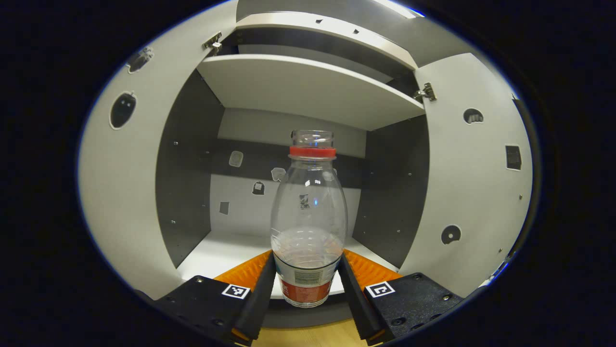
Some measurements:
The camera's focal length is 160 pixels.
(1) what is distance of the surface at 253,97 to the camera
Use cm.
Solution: I'd say 32.9 centimetres.
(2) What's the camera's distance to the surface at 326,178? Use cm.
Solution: Somewhere near 9.6 centimetres.
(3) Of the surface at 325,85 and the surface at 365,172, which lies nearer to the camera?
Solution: Going with the surface at 325,85.
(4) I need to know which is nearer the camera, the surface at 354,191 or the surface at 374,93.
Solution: The surface at 374,93, I think.
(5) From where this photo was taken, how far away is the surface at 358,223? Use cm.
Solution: The surface at 358,223 sits about 50.4 centimetres away.
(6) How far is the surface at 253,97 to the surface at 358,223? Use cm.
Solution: Somewhere around 55.8 centimetres.
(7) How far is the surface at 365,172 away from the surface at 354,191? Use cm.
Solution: Looks like 8.6 centimetres.
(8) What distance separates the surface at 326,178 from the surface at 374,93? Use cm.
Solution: roughly 27.6 centimetres
